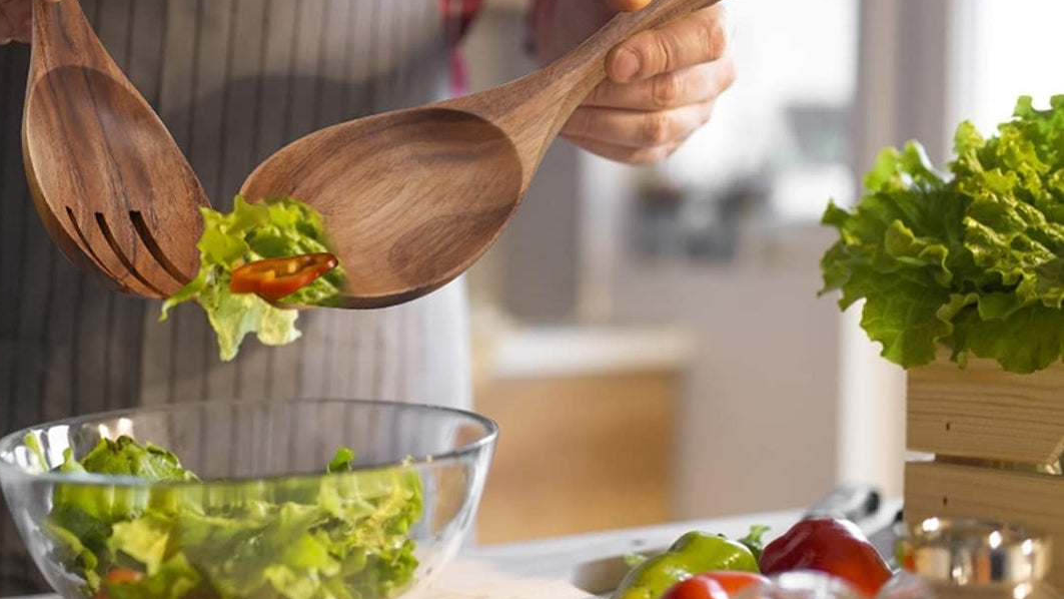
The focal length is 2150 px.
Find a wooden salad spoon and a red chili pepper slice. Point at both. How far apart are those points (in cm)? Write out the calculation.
Wooden salad spoon: at (484, 139), depth: about 105.3 cm
Red chili pepper slice: at (280, 274), depth: about 103.1 cm
Difference across the image: about 11.9 cm
Depth difference = 105.3 - 103.1 = 2.2 cm
Distance = sqrt(difference across the image^2 + depth difference^2) = sqrt(11.9^2 + 2.2^2) = 12.1 cm
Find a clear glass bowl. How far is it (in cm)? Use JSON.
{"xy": [250, 521], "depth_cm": 88.7}
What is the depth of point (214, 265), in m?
1.04
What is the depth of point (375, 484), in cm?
89.3
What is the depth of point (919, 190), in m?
1.11
